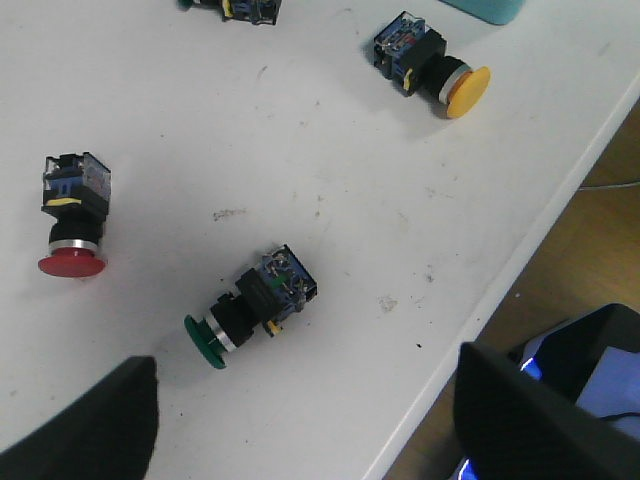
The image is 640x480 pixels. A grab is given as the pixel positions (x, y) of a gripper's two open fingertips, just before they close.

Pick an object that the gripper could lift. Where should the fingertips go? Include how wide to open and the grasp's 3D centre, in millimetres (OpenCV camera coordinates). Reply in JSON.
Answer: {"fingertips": [[49, 223], [122, 215]], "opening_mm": 50, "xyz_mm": [-160, 1, 336]}

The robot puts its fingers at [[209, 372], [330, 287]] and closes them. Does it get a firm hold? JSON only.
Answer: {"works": true}

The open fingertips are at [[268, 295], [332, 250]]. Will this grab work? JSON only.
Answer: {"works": false, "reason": "finger_hits_object"}

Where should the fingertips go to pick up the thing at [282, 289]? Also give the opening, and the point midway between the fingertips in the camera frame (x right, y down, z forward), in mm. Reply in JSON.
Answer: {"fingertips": [[229, 274], [289, 349]], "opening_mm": 60, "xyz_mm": [-38, 57, 303]}

